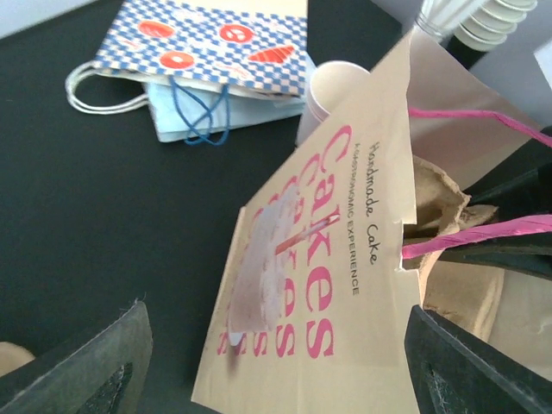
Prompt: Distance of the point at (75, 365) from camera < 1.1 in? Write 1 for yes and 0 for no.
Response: 0

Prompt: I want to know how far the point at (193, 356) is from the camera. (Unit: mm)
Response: 351 mm

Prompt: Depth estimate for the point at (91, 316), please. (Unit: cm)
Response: 35 cm

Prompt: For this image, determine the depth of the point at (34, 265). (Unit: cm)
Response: 36 cm

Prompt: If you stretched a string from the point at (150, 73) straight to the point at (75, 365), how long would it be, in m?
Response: 0.44 m

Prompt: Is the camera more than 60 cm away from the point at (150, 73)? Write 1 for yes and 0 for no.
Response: 0

